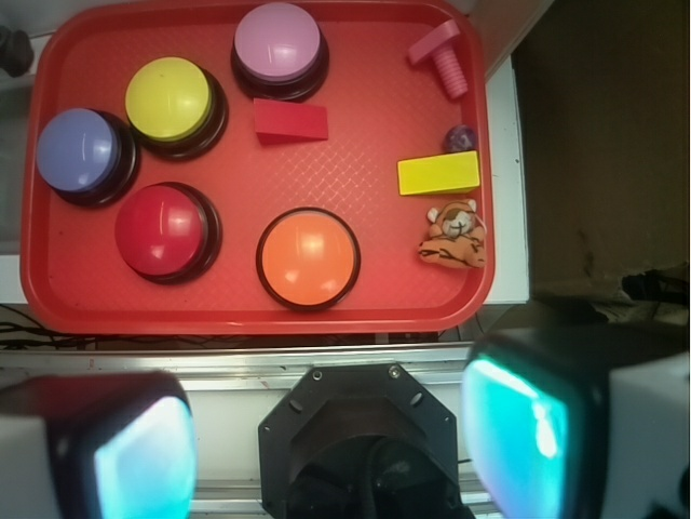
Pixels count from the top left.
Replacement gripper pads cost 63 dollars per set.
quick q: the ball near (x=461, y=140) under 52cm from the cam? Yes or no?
yes
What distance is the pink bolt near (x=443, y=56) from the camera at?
30.2cm
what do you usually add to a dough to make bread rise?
Yeast.
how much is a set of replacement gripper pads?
A set costs 63 dollars.
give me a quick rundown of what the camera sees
A tray holds several domed push buttons in different colours, along with a few small toys and blocks. Two gripper fingers with glowing cyan pads reach in from the bottom of the view. A dark mount with screws sits between them.
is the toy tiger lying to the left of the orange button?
No, it's to the right.
